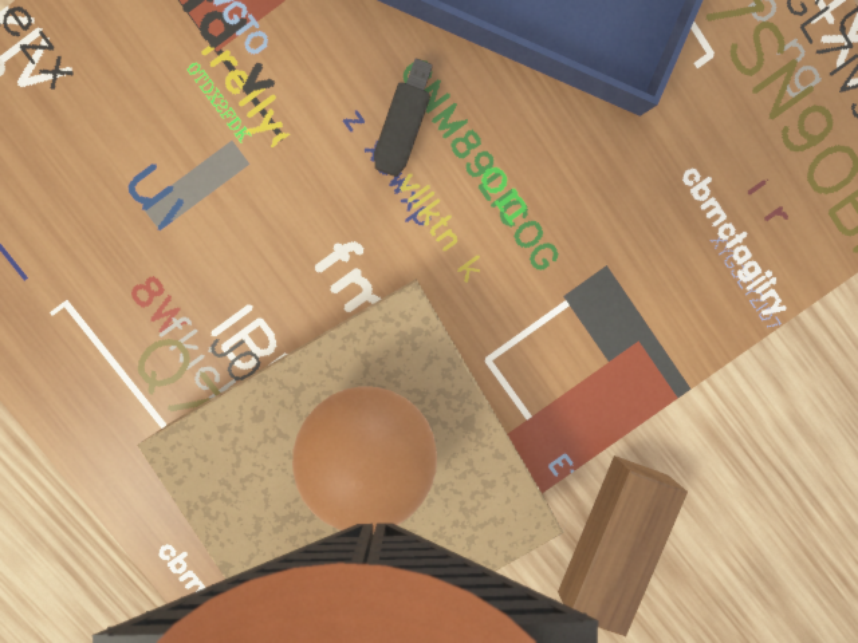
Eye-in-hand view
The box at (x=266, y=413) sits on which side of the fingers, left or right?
left
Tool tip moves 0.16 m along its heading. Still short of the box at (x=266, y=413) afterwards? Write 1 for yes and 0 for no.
0
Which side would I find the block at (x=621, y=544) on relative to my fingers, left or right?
right
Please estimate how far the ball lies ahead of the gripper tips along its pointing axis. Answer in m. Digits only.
0.052
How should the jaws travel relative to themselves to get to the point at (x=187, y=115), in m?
0.091 to the left, 0.132 up, 0.141 forward
